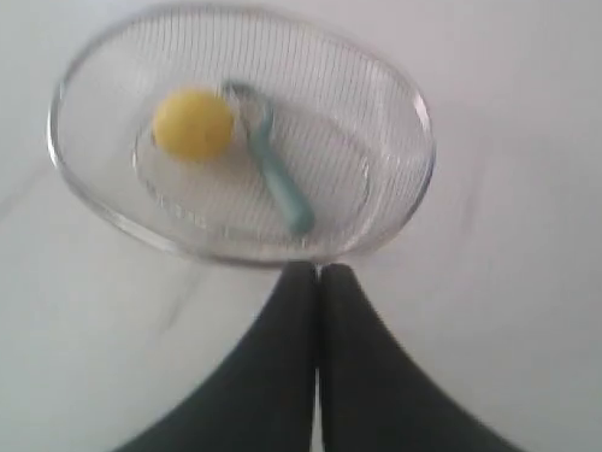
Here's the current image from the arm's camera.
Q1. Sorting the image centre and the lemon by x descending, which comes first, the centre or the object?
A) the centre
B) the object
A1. A)

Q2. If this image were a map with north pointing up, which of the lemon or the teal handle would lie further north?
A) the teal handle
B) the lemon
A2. B)

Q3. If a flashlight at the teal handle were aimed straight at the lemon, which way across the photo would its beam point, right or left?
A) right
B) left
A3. B)

